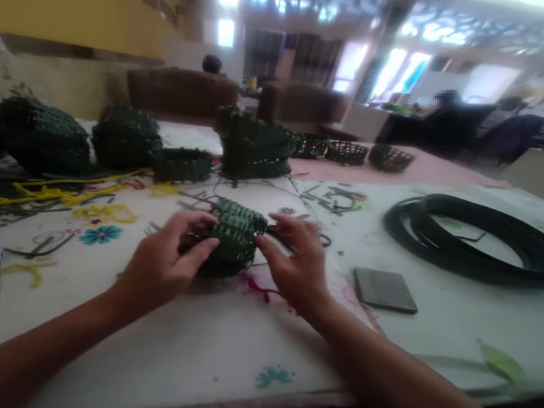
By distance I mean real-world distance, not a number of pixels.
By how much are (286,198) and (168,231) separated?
0.42 m

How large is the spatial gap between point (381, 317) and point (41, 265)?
493 mm

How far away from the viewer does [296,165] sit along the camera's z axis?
857 millimetres

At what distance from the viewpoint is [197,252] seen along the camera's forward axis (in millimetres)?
233

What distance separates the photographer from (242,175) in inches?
25.79

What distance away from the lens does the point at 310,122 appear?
1.79 metres

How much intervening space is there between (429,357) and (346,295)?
118 mm

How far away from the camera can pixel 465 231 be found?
23.04 inches

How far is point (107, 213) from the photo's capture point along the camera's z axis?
17.45 inches

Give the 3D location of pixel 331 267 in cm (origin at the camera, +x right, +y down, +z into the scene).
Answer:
(10.0, 14.1, 39.9)

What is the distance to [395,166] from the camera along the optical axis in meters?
0.91

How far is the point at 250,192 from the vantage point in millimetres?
605

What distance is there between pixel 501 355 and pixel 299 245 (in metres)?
0.32

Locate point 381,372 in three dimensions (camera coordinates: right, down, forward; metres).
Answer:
(0.106, 0.219, 0.232)

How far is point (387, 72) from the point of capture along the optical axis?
5268 millimetres

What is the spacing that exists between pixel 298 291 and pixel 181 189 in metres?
0.45

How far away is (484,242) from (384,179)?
373 mm

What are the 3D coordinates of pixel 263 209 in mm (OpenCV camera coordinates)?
(-22, 19, 544)
